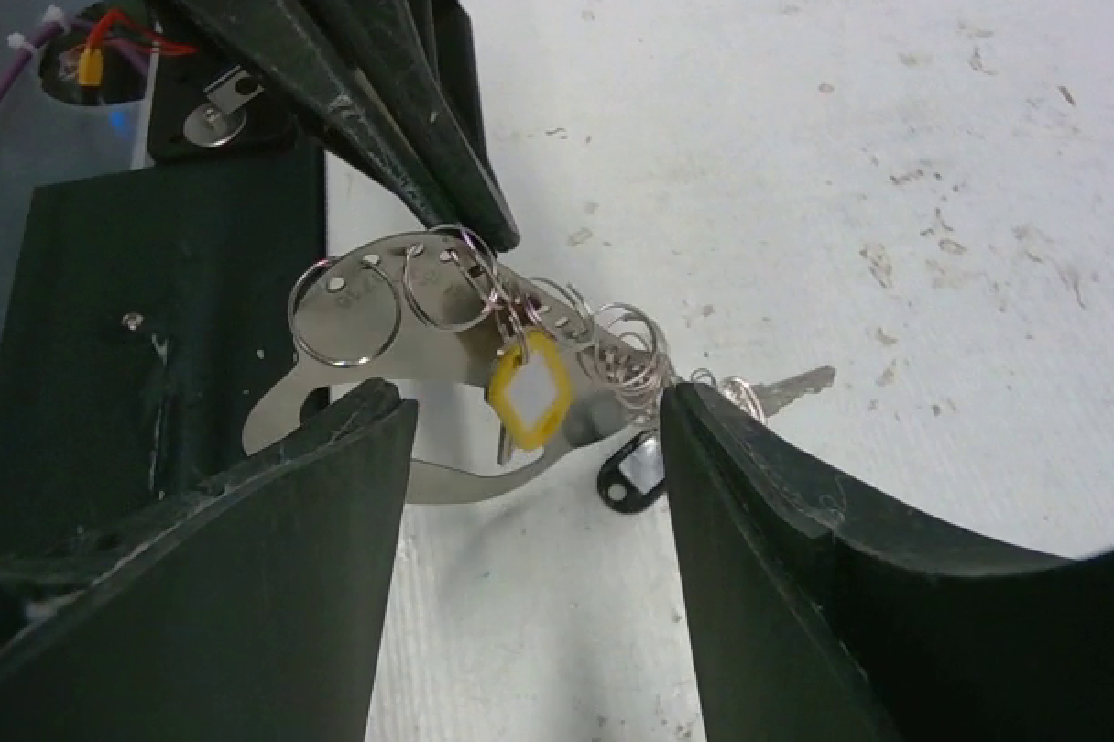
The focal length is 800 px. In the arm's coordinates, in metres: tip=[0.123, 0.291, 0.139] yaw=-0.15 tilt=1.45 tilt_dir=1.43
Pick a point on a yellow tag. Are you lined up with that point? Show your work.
Yellow tag: at (530, 385)
Going straight down, the gripper lands at: (567, 580)
Gap right in the image: about -0.004 m
Gap up in the image: about 0.019 m
Image right, in the arm's axes = (cos(yaw), sin(yaw)) = (cos(-0.15), sin(-0.15)) = (0.989, -0.149)
Image up, in the arm's axes = (-sin(yaw), cos(yaw)) = (0.149, 0.989)
Move = gap right * image right + gap up * image up = -0.004 * (0.989, -0.149) + 0.019 * (0.149, 0.989) = (-0.001, 0.019) m
New position = tip + move = (0.123, 0.291) + (-0.001, 0.019) = (0.122, 0.310) m
Distance to move = sqrt((-0.001)^2 + 0.019^2) = 0.019 m
Lined up (within 0.02 m)? 0.019 < 0.02, so yes
